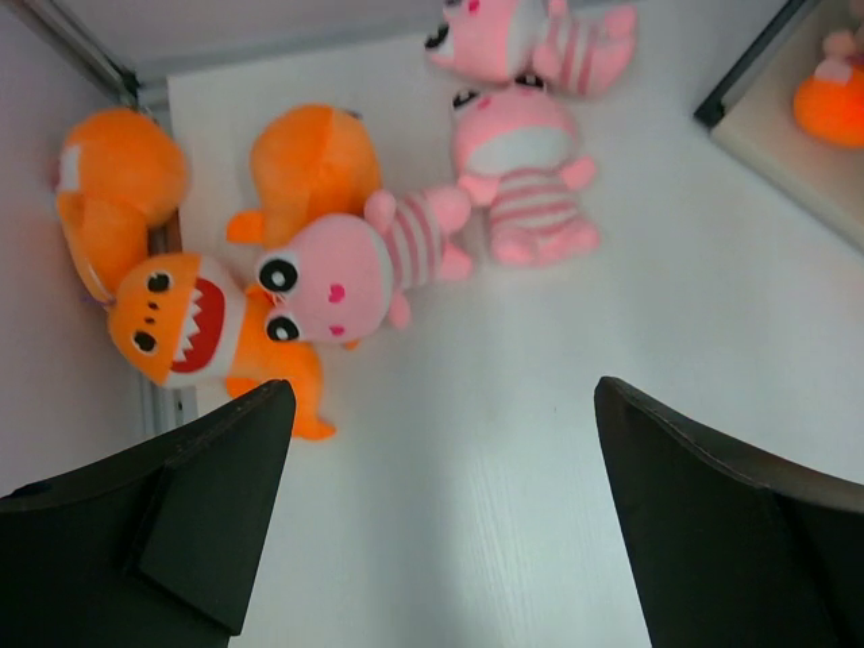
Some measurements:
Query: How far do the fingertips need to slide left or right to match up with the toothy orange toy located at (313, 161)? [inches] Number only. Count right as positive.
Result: -4.5
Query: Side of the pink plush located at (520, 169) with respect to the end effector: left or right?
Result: right
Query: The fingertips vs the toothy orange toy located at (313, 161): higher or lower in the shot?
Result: lower
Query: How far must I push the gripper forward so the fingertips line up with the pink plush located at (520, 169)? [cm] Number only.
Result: 33.9
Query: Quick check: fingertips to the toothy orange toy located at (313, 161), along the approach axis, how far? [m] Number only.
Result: 0.322
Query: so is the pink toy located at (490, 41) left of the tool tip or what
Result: no
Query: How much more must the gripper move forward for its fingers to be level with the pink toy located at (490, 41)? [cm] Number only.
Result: 44.0
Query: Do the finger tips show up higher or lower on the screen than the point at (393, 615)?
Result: higher
